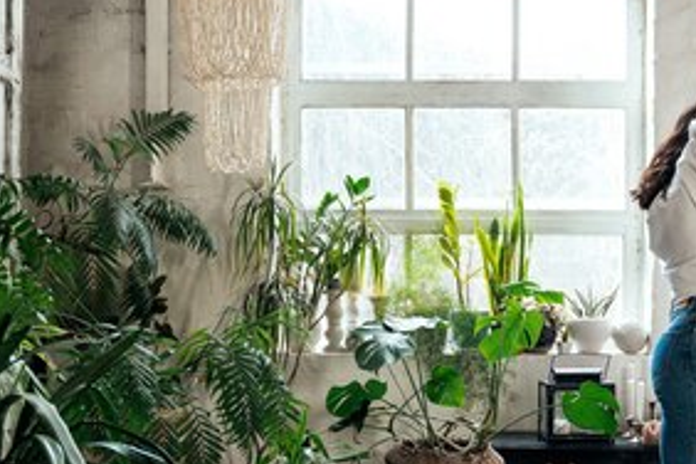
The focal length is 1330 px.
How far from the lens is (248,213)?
5.26 m

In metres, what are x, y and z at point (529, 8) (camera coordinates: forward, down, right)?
(5.67, -0.94, 0.77)

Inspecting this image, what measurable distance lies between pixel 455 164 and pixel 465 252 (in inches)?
15.5

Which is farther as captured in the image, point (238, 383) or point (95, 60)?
point (95, 60)

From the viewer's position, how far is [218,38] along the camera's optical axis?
416cm

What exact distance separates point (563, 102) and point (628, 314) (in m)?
0.94

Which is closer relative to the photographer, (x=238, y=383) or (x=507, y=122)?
(x=238, y=383)

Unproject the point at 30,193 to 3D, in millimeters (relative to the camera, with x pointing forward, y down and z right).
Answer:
(3926, -107, -915)

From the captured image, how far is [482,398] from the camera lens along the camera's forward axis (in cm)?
510

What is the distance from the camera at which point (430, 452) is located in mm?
4610

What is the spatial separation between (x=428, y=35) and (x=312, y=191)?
0.82m

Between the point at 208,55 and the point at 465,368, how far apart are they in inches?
62.3

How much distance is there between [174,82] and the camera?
17.9ft

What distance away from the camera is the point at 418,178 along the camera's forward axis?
565 centimetres

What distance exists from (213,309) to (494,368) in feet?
3.97

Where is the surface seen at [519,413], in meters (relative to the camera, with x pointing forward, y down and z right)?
(5.32, 0.73, 0.70)

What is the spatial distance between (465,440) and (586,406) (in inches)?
19.2

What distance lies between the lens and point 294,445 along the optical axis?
14.4 feet

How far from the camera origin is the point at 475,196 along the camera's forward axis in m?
5.63

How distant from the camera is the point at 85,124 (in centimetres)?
547

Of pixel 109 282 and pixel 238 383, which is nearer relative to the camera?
pixel 238 383
